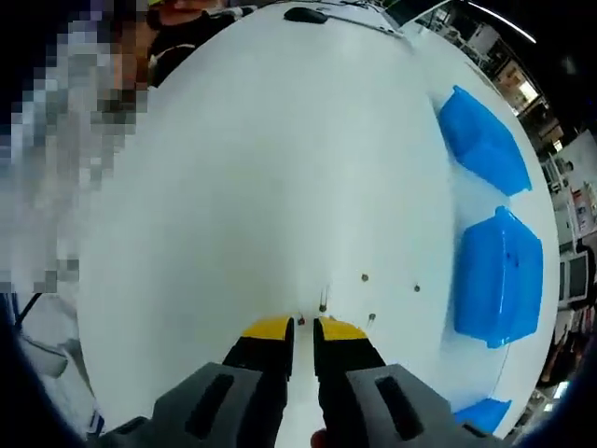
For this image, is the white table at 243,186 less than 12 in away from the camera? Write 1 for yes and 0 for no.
1
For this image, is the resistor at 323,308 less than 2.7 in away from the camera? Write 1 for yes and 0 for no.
0
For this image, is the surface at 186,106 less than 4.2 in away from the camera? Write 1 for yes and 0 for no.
0
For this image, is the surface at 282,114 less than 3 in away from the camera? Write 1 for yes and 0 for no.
0
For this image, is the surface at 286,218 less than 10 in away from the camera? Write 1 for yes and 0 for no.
1
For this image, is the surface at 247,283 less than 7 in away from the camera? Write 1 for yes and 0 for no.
1
